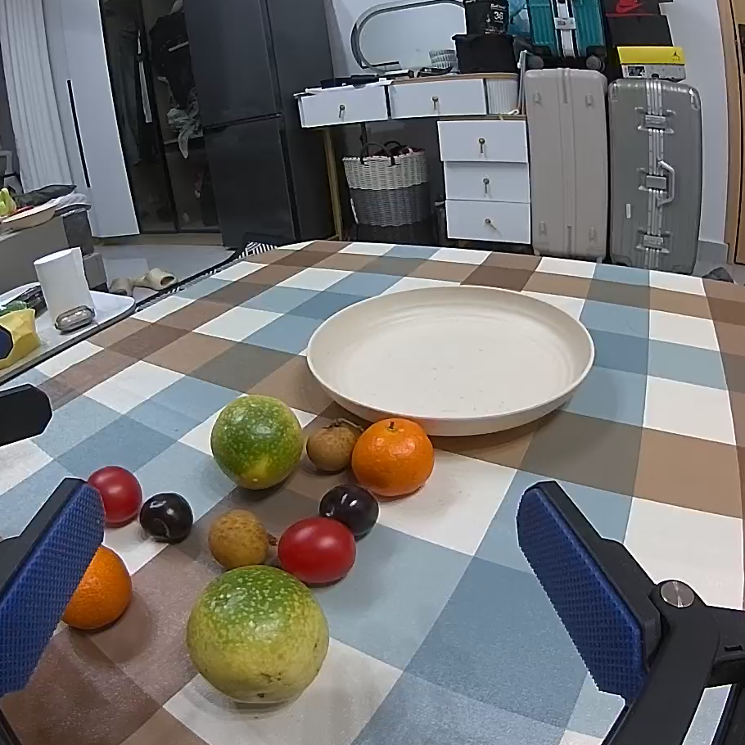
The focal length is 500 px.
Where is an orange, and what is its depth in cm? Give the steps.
Pixel: (394, 452)
Edge pixels: (351, 457), (432, 457)
Size in pixels = 432 - 351 = 81 px
Physical size: about 3.9 cm
Distance from the camera = focal length * physical size / size in pixels = 500 * 3.9 / 81 = 24.1 cm
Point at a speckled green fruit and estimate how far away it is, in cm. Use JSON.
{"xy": [257, 629], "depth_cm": 13.6}
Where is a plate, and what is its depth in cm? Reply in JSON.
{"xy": [462, 359], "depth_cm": 35.0}
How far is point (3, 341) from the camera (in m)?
0.243
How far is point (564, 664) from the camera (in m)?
0.142
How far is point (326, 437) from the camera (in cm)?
26.2
